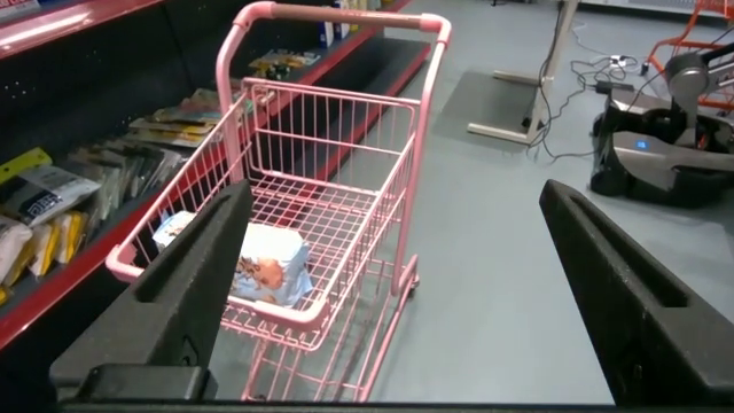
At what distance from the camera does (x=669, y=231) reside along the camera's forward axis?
1.433 meters

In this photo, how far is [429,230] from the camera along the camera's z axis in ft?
4.913

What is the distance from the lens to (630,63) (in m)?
2.465

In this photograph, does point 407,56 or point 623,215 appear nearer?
point 623,215

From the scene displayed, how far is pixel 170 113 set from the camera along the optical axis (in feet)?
3.803

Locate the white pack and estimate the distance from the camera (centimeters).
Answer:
(270,264), 54.2 centimeters

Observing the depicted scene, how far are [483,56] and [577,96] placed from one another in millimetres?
679

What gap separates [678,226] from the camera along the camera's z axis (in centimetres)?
145.1

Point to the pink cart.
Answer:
(333, 14)

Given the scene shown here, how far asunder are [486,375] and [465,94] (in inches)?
63.32

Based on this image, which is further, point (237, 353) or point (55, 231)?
point (237, 353)

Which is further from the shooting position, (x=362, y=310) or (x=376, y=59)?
(x=376, y=59)

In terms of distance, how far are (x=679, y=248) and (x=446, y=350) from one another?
98.0 cm

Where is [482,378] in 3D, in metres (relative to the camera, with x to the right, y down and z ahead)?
(0.361, 0.484, 1.094)

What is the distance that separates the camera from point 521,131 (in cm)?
192.9

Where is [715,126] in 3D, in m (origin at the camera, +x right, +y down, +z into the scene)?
(1.475, -0.346, 1.542)

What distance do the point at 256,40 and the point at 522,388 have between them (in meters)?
1.485

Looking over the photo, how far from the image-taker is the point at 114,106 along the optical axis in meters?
1.053

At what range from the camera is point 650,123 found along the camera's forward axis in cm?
165.3
